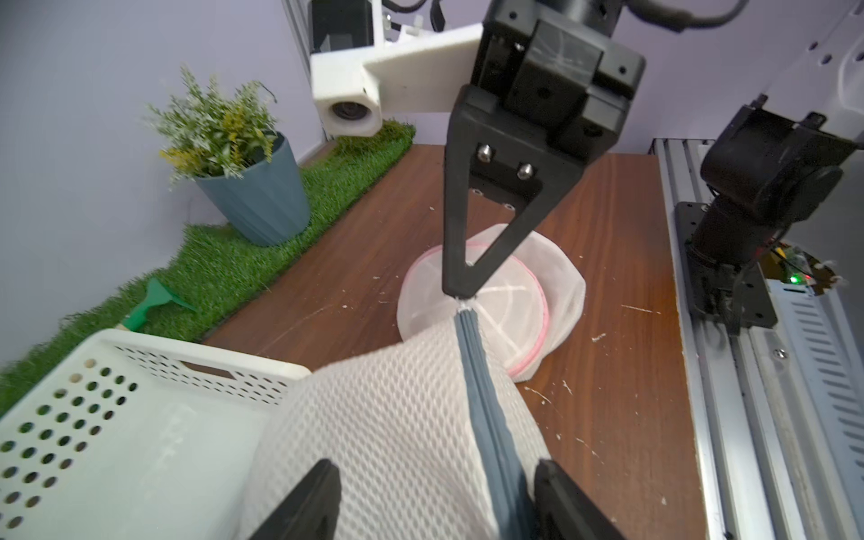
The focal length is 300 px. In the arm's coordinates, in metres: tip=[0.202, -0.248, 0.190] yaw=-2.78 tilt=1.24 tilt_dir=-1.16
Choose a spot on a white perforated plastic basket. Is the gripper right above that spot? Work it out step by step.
White perforated plastic basket: at (130, 437)
Going straight down, the gripper lands at: (435, 473)
Offset right in the image ~ -0.334 m
Offset up in the image ~ 0.086 m
Image right, in the arm's axes = (cos(yaw), sin(yaw)) = (cos(-2.78), sin(-2.78)) = (-0.935, -0.354)
Image up, in the arm's axes = (-sin(yaw), cos(yaw)) = (0.354, -0.935)
Move = offset right * image right + offset up * image up = -0.334 * (-0.935, -0.354) + 0.086 * (0.354, -0.935) = (0.343, 0.038) m
Target = tip + move = (0.202, -0.248) + (0.343, 0.038) = (0.545, -0.210) m
Length of the move = sqrt(0.343**2 + 0.038**2) = 0.345 m
Lined up (within 0.02 m)? 0.345 >= 0.02, so no
